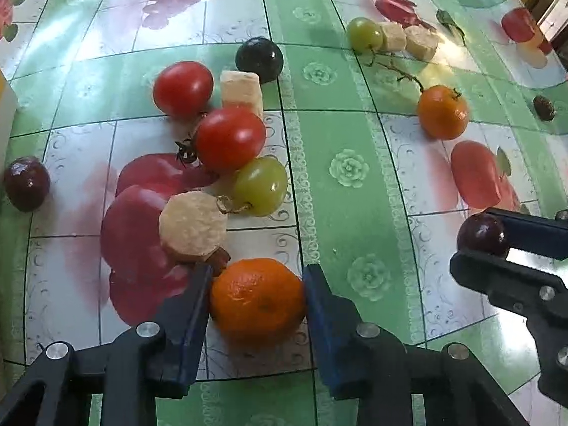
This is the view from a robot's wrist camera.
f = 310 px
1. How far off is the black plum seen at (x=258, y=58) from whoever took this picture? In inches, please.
The camera is 6.4 inches from the black plum seen at (x=258, y=58).
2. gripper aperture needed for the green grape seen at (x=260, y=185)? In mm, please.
Somewhere near 27 millimetres.
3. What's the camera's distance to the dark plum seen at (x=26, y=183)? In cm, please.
12.3 centimetres.
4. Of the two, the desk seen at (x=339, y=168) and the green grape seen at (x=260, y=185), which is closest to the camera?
The closer one is the green grape.
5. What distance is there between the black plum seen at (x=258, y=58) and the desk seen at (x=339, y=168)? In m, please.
~0.076 metres
